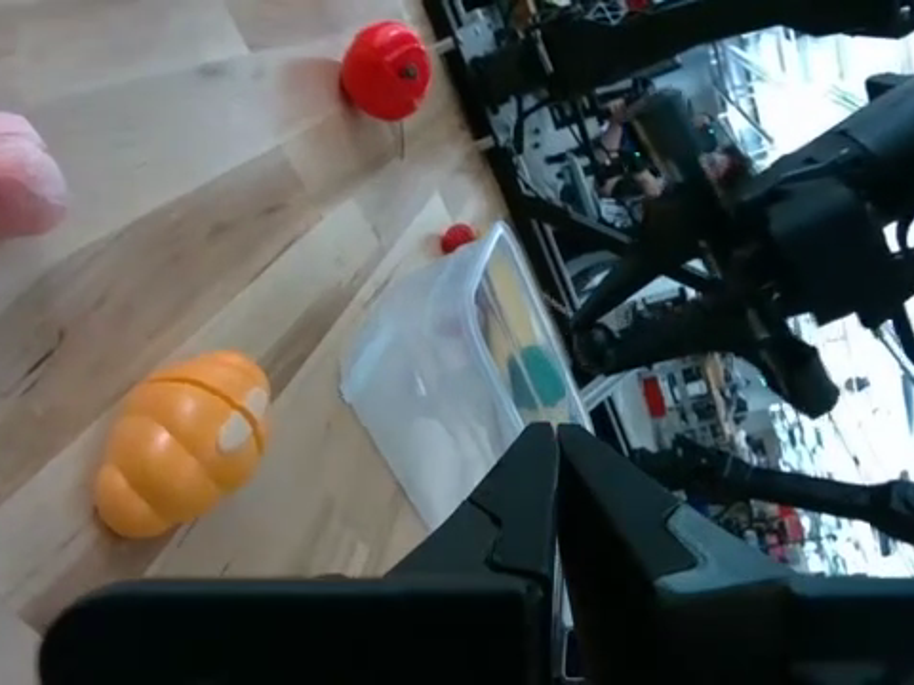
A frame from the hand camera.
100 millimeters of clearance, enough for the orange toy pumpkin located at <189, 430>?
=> yes
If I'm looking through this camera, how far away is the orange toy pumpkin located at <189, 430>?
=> 185 millimeters
